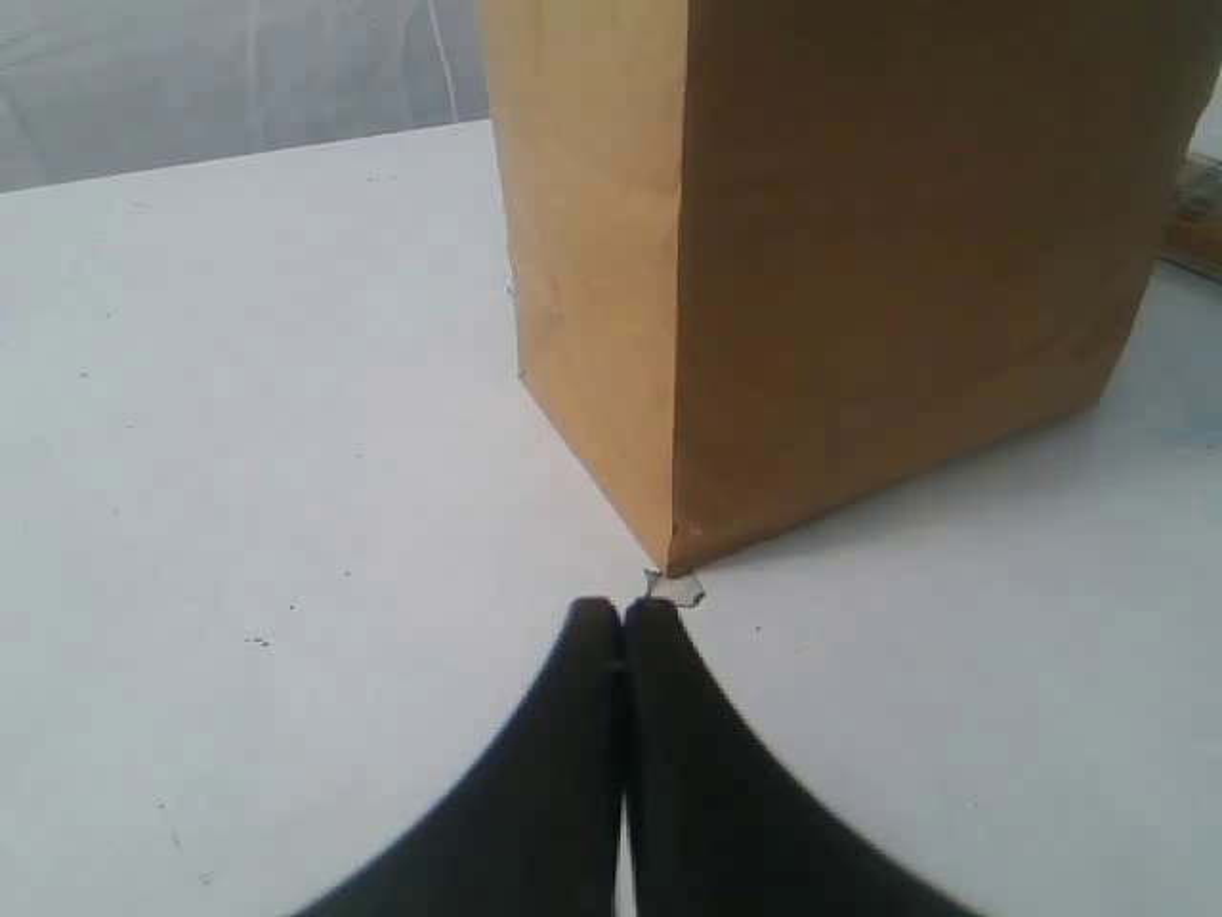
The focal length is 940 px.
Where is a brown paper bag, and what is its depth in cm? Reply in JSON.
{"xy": [833, 243], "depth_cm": 24.6}
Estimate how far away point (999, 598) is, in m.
0.31
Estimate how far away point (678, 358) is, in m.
0.25
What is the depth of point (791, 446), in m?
0.29
